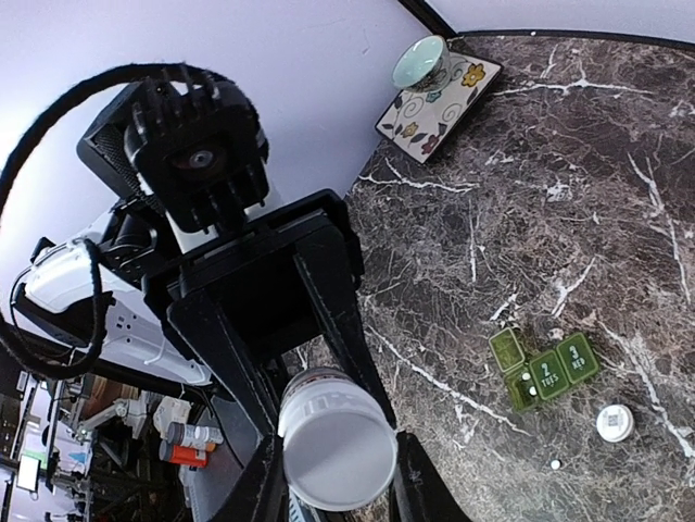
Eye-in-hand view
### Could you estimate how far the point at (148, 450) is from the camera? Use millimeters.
Roughly 3071 mm.

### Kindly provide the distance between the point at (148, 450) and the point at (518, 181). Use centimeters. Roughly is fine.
Roughly 394 cm.

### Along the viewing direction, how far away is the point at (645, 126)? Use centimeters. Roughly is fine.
Roughly 28 cm.

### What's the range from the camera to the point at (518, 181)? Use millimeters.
Roughly 407 mm.

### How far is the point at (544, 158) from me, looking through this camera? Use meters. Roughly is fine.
Roughly 0.39 m.

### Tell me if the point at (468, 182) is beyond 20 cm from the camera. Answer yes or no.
Yes.

